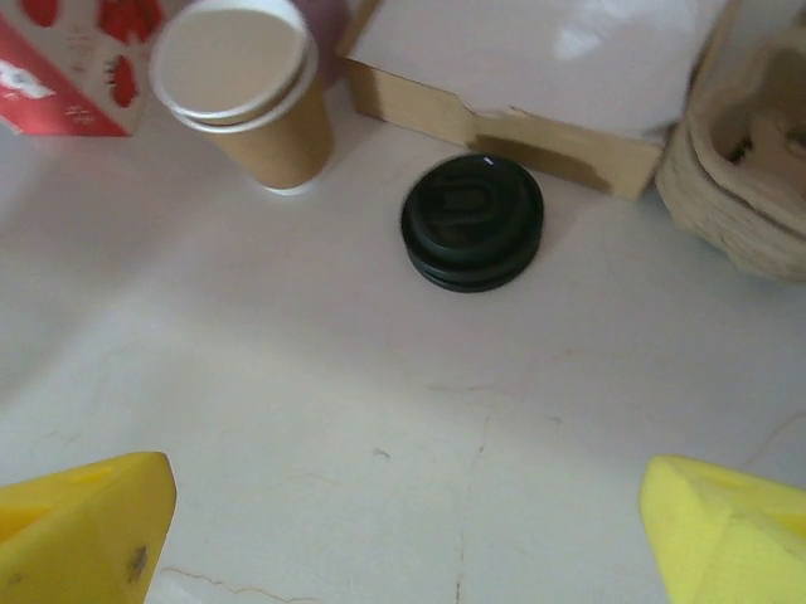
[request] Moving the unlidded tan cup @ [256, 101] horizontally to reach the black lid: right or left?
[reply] Right.
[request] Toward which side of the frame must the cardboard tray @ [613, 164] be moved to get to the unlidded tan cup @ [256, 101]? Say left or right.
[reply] Left.
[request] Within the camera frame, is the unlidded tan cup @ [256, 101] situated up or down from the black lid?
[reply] Up.
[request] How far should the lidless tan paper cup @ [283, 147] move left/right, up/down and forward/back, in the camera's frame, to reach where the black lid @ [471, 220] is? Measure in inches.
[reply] Right by 4.4 in / down by 1.8 in / back by 0.2 in.
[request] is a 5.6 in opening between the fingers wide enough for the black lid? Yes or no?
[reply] Yes.
